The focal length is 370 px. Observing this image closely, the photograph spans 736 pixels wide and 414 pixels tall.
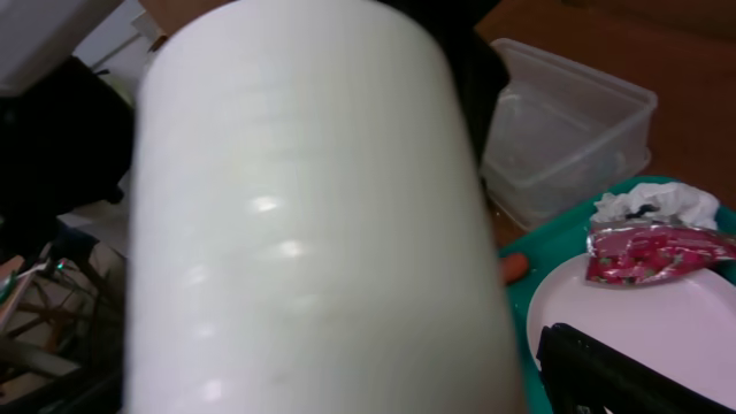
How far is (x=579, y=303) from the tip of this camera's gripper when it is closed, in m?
0.386

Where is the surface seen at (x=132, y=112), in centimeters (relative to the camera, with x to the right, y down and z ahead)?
(-18.4, -7.4, 29.4)

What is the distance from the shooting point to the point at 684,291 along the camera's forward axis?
0.358 meters

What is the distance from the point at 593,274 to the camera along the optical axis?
0.388m

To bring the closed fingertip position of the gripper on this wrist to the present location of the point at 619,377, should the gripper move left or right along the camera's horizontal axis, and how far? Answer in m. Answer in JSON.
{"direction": "right", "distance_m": 0.046}

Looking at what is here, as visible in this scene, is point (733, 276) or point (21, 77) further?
point (733, 276)

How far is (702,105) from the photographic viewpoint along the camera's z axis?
0.493 m

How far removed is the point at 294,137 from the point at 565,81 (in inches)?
23.30

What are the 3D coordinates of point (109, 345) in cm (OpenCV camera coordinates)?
(-142.7, 78.6, 207.0)

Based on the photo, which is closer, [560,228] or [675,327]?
[675,327]

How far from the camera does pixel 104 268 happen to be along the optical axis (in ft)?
7.230

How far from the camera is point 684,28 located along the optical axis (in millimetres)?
595

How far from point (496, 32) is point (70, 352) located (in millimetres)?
2730

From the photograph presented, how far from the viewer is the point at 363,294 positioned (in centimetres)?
4.5

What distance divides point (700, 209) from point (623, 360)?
0.418 metres

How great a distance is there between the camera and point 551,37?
757 millimetres

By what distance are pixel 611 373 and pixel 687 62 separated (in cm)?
69.5

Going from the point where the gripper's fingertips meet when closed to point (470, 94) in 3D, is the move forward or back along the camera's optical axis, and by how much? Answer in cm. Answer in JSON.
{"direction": "forward", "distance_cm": 1.9}

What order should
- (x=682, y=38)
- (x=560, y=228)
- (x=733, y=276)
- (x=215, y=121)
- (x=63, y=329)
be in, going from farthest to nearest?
(x=63, y=329) > (x=682, y=38) > (x=560, y=228) > (x=733, y=276) > (x=215, y=121)

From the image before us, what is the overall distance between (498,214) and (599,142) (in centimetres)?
16.5

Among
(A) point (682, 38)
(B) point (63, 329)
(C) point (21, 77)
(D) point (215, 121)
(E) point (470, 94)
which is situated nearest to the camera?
(D) point (215, 121)

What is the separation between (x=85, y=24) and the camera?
0.202 metres

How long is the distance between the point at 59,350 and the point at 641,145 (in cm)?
284.3

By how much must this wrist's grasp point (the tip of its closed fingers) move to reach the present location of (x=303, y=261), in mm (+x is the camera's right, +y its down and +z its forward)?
(-7, -28, -48)

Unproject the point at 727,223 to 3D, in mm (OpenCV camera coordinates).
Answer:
(371, 19, 378)

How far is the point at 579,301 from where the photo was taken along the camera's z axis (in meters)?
0.398
